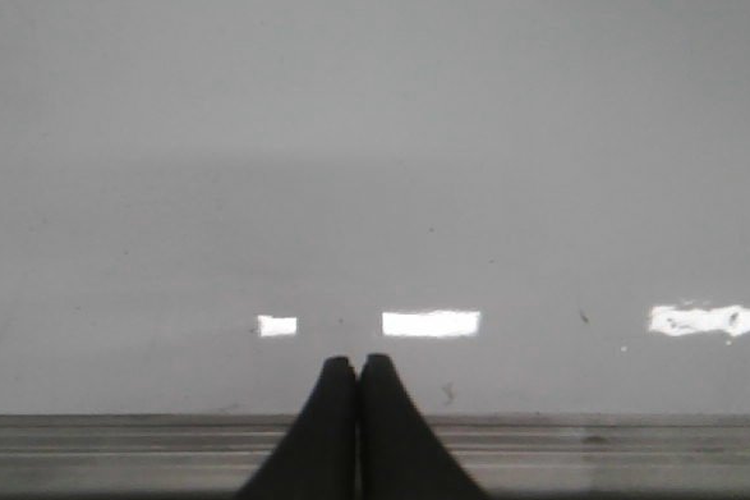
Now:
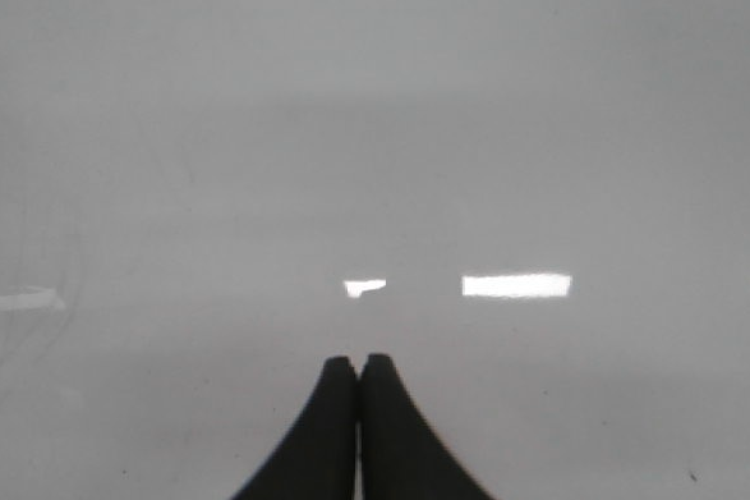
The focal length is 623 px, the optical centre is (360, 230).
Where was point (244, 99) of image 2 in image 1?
out of view
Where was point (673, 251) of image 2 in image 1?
[566, 92]
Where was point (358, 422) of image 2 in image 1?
on the gripper
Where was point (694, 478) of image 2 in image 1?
[589, 333]
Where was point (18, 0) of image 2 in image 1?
out of view
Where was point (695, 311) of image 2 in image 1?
[588, 155]
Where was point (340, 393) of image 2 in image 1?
on the gripper
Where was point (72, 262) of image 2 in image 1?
out of view
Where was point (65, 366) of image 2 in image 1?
out of view
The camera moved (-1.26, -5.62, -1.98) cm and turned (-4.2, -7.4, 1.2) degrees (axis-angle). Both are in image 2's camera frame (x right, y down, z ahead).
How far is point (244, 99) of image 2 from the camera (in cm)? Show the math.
In image 1: out of view, so can't triangulate
Depth ≈ 18.9 cm
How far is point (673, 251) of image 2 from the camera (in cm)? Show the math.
In image 1: (566, 92)
Lens distortion: small
Corrected for the turn = (566, 92) rotated by (4.2, 7.4, -1.2) degrees = (661, 29)
Shift in y = 29 - 251 = -222 px
Pixels from centre = 29 - 230 = -201 px
Depth = (focal length × move down - pixels from centre × move ahead) / shift = (623 × (-5.62) - (-201) × (-1.98)) / (-222) = (-3501.26 - 397.98) / (-222) = -3899.24 / (-222) = 17.6 cm
